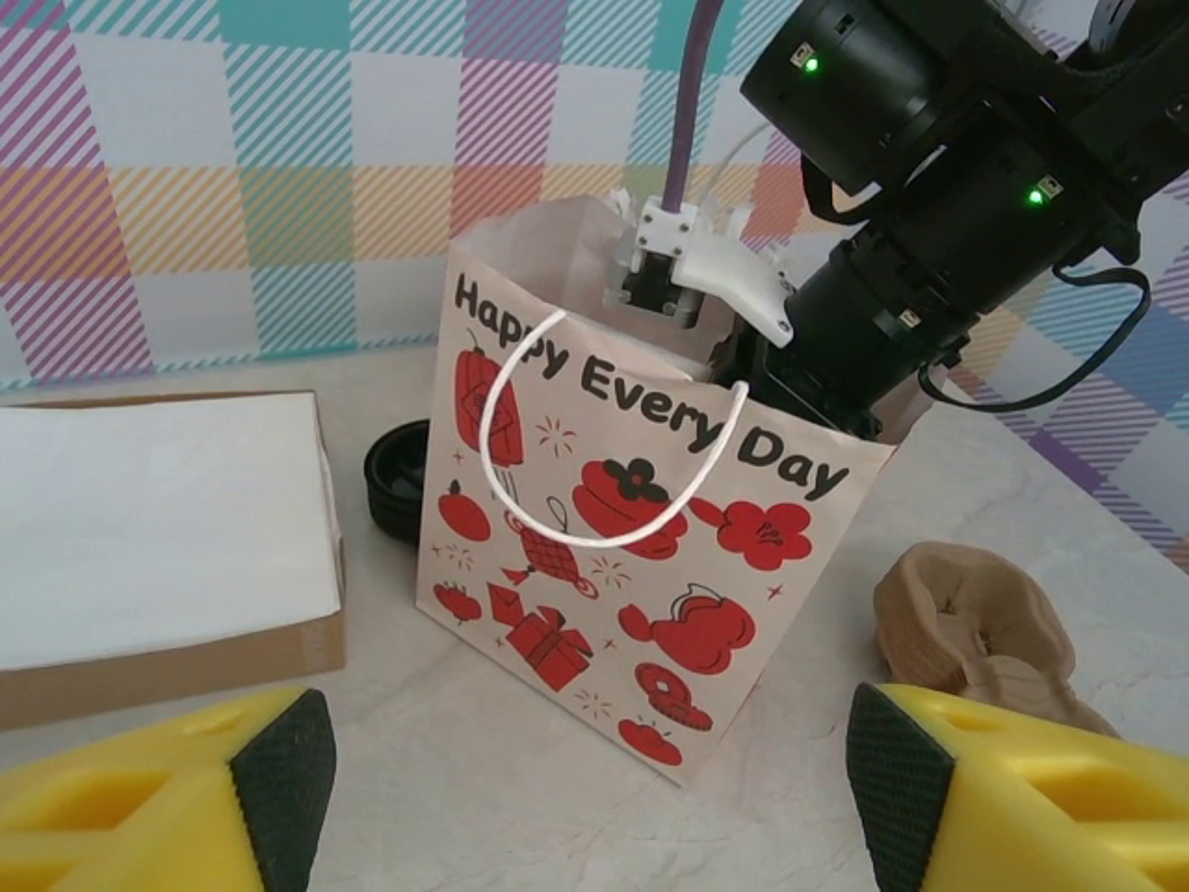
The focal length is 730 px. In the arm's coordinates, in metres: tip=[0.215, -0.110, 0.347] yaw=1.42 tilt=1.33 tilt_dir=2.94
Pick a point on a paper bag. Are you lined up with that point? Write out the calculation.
Paper bag: at (625, 556)
Spot straight below the gripper: below the picture
Error right in the picture ≈ 0.053 m
Error up in the picture ≈ 0.179 m
Picture right, in the arm's axes = (cos(yaw), sin(yaw)) = (cos(1.42), sin(1.42)) = (0.150, 0.989)
Picture up, in the arm's axes = (-sin(yaw), cos(yaw)) = (-0.989, 0.150)
Move = error right × picture right + error up × picture up = 0.053 × (0.150, 0.989) + 0.179 × (-0.989, 0.150) = (-0.169, 0.079) m
Goal = tip + move = (0.215, -0.110) + (-0.169, 0.079) = (0.046, -0.031) m
Distance to move = √((-0.169)² + 0.079²) = 0.187 m
Lined up (within 0.02 m)? 0.187 ≥ 0.02, so no
